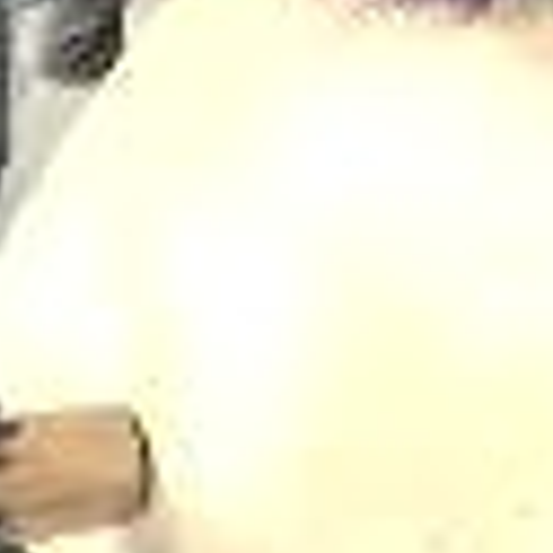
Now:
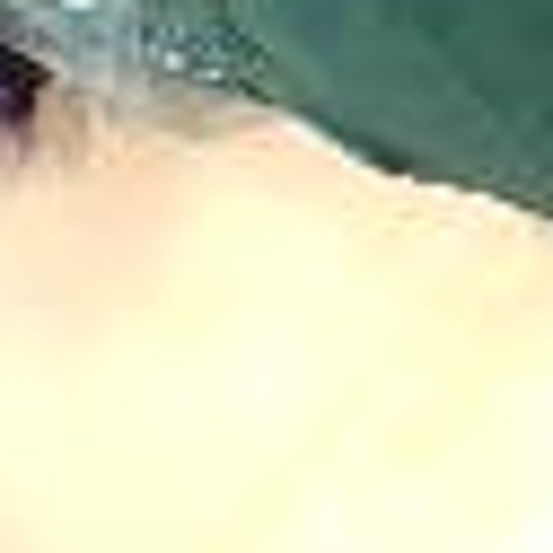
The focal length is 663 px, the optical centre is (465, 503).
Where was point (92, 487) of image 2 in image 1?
[470, 193]
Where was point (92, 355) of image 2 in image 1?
[503, 124]
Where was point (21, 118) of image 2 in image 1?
[474, 0]
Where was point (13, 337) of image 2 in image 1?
[423, 112]
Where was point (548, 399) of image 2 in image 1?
out of view
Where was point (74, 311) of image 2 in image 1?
[496, 101]
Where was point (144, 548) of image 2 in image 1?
[504, 224]
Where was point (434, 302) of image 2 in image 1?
out of view
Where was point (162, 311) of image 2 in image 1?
out of view
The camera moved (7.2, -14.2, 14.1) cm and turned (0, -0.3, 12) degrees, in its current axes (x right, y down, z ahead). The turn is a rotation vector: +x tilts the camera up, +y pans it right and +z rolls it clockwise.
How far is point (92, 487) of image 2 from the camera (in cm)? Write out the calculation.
Same point in image 1: (470, 193)
Lens distortion: too large to triangulate
Depth by eye ~ 16.3 cm
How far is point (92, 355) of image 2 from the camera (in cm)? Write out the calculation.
Same point in image 1: (503, 124)
Lens distortion: too large to triangulate
Depth by eye ~ 14.6 cm
